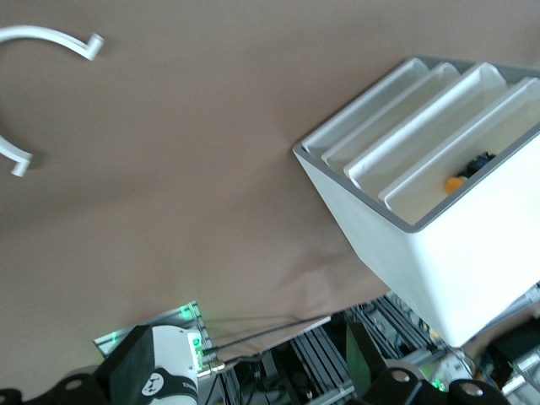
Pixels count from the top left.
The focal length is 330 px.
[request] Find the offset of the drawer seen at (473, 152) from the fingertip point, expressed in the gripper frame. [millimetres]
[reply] right by 273 mm, up by 109 mm and forward by 271 mm
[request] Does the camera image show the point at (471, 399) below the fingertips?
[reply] yes
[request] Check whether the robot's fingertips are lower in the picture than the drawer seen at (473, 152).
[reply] yes
